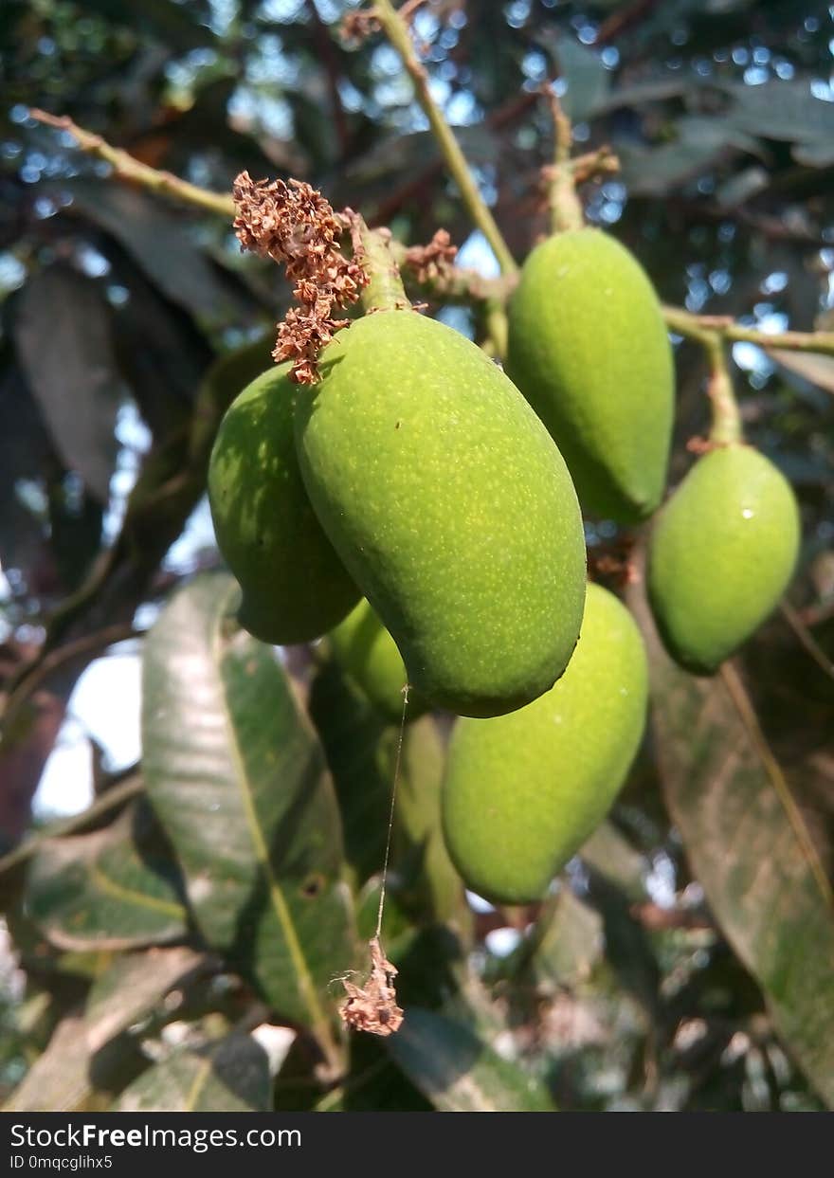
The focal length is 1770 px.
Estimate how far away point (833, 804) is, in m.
0.590
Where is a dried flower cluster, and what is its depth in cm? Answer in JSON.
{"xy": [303, 260], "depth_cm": 39.5}
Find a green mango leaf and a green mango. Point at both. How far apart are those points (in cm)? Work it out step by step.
Green mango leaf: pixel (245, 801), depth ~ 57.1 cm
Green mango: pixel (444, 508), depth ~ 35.2 cm
Offset in the image plane ~ 10.4 cm
Depth offset = 57.1 - 35.2 = 21.9 cm
Total distance = sqrt(offset in the image plane**2 + depth offset**2) = sqrt(10.4**2 + 21.9**2) = 24.2 cm
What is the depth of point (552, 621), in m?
0.358
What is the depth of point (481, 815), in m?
0.443
